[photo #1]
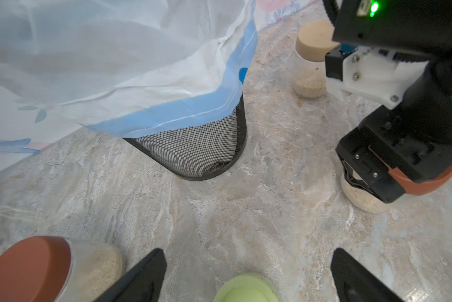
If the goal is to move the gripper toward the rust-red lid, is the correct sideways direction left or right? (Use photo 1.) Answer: left
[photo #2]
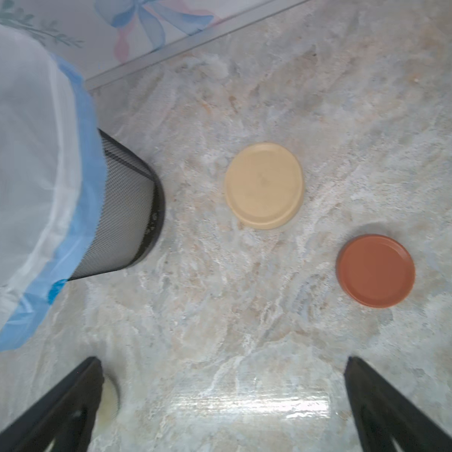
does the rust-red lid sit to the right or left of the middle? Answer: right
